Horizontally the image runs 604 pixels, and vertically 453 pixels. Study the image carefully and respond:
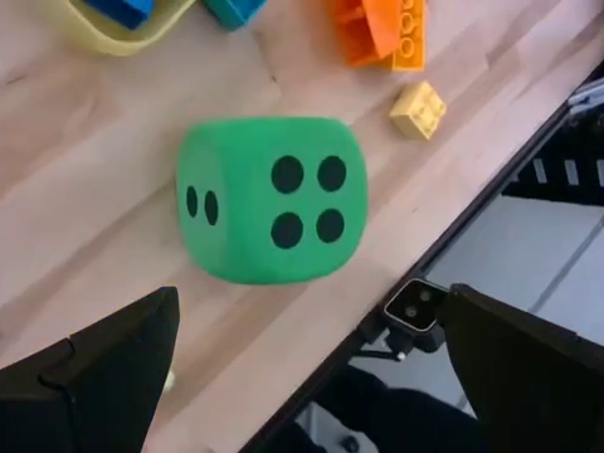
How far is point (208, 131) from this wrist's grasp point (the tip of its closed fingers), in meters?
0.12

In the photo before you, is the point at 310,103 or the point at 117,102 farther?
the point at 310,103

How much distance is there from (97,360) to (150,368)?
0.071 feet

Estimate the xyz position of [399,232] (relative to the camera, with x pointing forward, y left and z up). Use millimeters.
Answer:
(350, -81, -5)

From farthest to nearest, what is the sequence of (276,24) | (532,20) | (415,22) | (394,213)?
1. (532,20)
2. (394,213)
3. (415,22)
4. (276,24)

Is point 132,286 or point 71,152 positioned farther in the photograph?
point 132,286

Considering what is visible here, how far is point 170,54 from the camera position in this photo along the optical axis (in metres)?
0.22

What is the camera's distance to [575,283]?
2449 millimetres

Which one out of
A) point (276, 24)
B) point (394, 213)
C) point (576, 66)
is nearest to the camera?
point (276, 24)

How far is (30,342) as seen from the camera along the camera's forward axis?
0.20 metres

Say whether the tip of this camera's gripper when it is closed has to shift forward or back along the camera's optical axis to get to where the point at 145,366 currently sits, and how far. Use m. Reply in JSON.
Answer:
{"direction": "back", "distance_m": 0.027}

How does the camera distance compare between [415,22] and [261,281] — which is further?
[415,22]

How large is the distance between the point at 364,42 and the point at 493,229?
1.82 meters

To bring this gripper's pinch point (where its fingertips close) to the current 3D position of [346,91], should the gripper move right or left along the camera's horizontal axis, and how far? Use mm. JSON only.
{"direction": "right", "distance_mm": 30}

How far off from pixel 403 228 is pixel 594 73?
34.0 cm

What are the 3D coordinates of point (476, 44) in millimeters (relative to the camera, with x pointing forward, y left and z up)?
(368, -152, 159)

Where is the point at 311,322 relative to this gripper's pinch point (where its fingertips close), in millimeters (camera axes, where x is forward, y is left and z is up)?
(201, -5, -53)

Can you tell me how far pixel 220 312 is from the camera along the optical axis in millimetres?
265

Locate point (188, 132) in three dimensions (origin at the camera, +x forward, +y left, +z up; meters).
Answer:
(0.234, 0.067, 0.055)

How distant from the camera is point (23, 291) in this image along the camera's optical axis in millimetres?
198

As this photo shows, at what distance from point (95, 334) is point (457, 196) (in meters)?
0.36

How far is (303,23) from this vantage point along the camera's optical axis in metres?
0.27

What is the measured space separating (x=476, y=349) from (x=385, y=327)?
0.857ft

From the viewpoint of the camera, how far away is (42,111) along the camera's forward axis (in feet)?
0.63

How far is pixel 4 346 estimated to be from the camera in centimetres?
19.6

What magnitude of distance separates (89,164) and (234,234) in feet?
0.31

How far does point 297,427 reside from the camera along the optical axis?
324 mm
